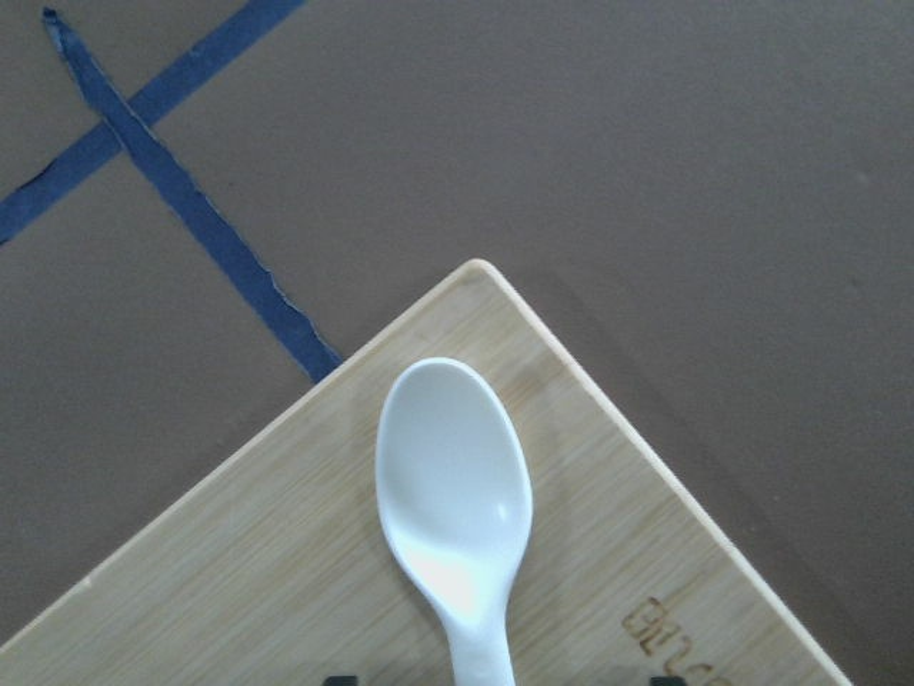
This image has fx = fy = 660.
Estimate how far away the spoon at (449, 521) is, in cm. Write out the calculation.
Physical span ≈ 3.3 cm
Endpoints: (382, 521), (530, 521)
Span in the image = 530 − 382 = 148 px
Depth = focal length × physical span ÷ span in the image = 660 × 3.3 ÷ 148 = 14.7 cm
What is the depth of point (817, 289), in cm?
17.2
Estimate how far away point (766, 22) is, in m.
0.178
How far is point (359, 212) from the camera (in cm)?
17.7
